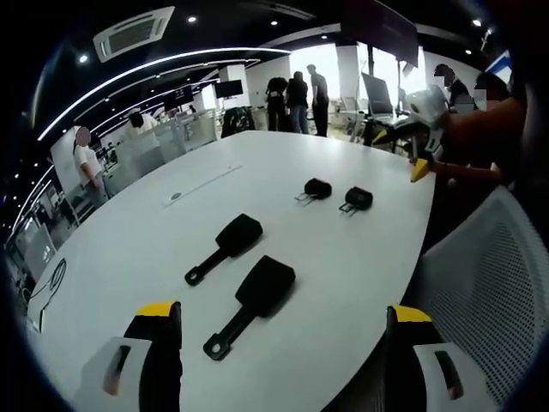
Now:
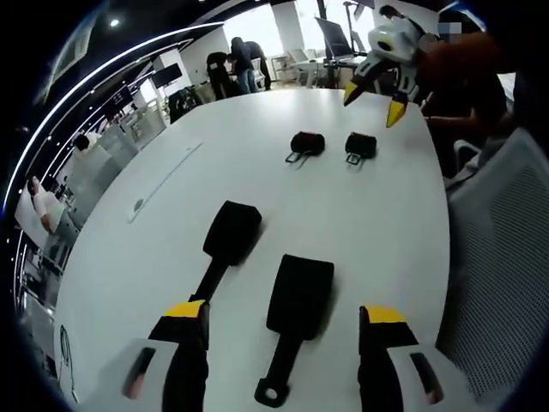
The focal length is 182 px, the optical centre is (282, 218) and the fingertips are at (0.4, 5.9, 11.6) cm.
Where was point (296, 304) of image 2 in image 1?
[259, 286]
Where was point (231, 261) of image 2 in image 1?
[231, 253]
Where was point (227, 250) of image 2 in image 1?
[231, 245]
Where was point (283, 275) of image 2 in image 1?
[258, 266]
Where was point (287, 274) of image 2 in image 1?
[261, 267]
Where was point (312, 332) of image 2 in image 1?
[266, 312]
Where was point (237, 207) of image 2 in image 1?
[248, 219]
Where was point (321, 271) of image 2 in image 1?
[283, 271]
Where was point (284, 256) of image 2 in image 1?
[264, 256]
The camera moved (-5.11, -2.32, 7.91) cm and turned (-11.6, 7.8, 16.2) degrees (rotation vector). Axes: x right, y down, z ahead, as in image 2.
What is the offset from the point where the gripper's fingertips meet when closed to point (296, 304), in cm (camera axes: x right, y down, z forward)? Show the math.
Same point in image 1: (259, 286)
Lens distortion: small
Corrected for the turn = (259, 286) rotated by (11.6, -7.8, -16.2) degrees = (250, 255)
Disparity in y = 255 − 304 = -49 px
Pixels from centre = 255 − 218 = 37 px
Depth = (focal length × move down − pixels from centre × move ahead) ÷ disparity = (182 × (-2.32) − 37 × 7.91) ÷ (-49) = (-422.24 − 292.67) ÷ (-49) = -714.91 ÷ (-49) = 14.6 cm
Right of the camera ≈ 1.2 cm
Down from the camera ≈ 7.5 cm
From the fingertips = (right, down, depth) − fingertips = (1.2, 7.5, 14.6) − (0.4, 5.9, 11.6) = (0.8, 1.6, 3.0) cm
Is that point where the fingertips would close? no
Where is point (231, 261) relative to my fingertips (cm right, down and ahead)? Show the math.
Same point in image 1: (231, 253)
Lens distortion: small
Corrected for the turn = (231, 253) rotated by (11.6, -7.8, -16.2) degrees = (212, 233)
Disparity in y = 233 − 261 = -28 px
Pixels from centre = 233 − 218 = 15 px
Depth = (focal length × move down − pixels from centre × move ahead) ÷ disparity = (182 × (-2.32) − 15 × 7.91) ÷ (-28) = (-422.24 − 118.65) ÷ (-28) = -540.89 ÷ (-28) = 19.3 cm
Right of the camera ≈ -5.7 cm
Down from the camera ≈ 4.8 cm
From the fingertips = (right, down, depth) − fingertips = (-5.7, 4.8, 19.3) − (0.4, 5.9, 11.6) = (-6.1, -1.1, 7.7) cm
Is that point where the fingertips would close? no
